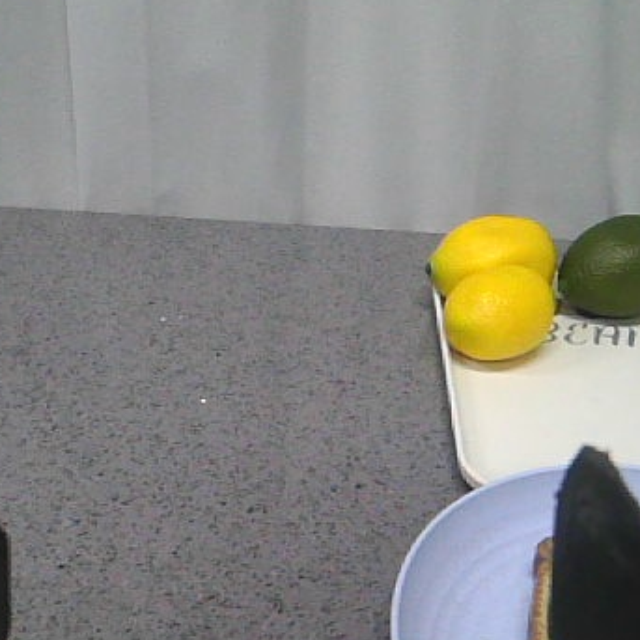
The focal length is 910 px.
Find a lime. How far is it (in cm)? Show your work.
Position in the image: (626, 264)
Edges: (623, 215), (623, 318)
Apparent span = 318 - 215 = 103 px
Actual span ≈ 6.8 cm
Depth = focal length * actual span / apparent span = 910 * 6.8 / 103 = 60.1 cm
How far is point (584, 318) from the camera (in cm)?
62.6
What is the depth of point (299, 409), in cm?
51.6
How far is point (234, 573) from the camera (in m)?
0.40
